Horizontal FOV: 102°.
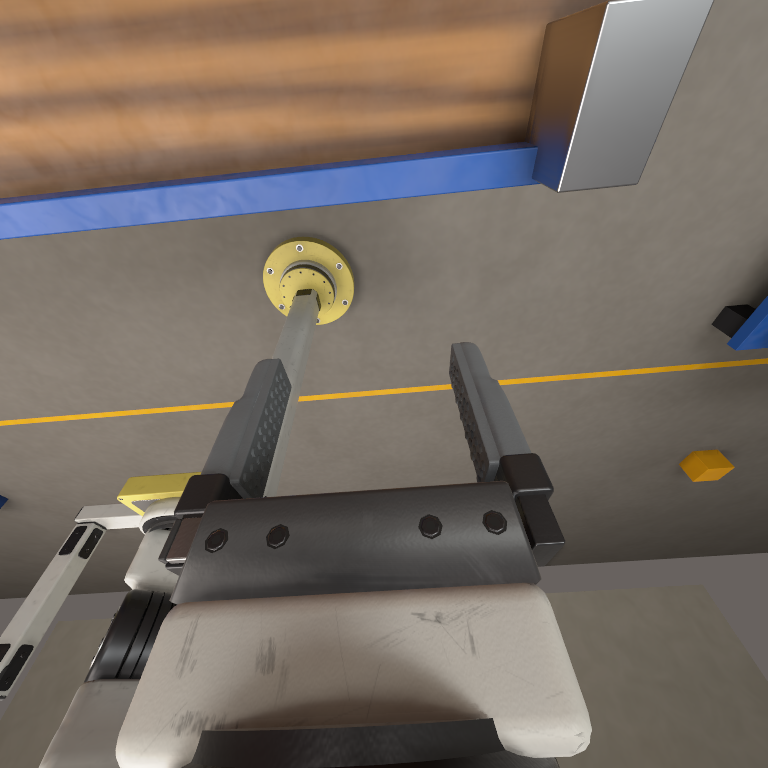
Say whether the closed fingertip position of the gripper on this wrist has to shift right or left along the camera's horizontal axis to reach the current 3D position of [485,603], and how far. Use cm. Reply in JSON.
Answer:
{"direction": "right", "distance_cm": 2.4}

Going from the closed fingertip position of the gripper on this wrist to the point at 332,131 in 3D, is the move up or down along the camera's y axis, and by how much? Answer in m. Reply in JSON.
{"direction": "up", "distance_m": 0.229}

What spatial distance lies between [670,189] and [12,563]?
6273 millimetres

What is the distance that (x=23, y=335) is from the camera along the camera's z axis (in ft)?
4.625

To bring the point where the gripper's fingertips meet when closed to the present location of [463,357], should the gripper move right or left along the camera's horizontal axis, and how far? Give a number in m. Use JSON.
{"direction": "right", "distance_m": 0.037}

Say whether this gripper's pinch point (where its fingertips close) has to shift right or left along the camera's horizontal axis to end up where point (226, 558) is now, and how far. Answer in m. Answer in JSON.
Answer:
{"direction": "left", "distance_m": 0.024}

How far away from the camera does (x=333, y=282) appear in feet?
3.963

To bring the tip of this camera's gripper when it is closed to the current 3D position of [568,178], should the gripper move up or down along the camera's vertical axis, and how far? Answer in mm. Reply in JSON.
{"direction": "up", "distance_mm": 155}

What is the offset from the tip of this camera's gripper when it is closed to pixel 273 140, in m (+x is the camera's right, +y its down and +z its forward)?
(-0.098, -0.223, 0.162)

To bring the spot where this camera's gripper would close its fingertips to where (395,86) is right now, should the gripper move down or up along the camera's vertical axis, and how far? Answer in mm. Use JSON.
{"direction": "up", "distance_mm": 252}

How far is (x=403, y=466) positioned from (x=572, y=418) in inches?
46.24

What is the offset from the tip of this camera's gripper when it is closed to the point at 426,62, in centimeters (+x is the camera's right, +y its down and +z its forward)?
(4.3, -26.3, 12.9)

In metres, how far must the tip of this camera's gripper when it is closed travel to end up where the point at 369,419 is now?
1.788

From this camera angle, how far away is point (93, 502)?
8.273 feet

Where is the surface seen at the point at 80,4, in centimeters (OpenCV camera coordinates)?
(-23.0, -28.7, 23.3)

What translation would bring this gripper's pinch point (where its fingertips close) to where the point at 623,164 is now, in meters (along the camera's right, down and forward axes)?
(0.192, -0.162, 0.108)

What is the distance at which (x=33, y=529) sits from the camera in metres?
2.841

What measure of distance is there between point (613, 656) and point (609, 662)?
0.369ft

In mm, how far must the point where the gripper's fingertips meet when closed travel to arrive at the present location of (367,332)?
1351

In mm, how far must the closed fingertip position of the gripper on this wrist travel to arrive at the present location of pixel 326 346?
1415
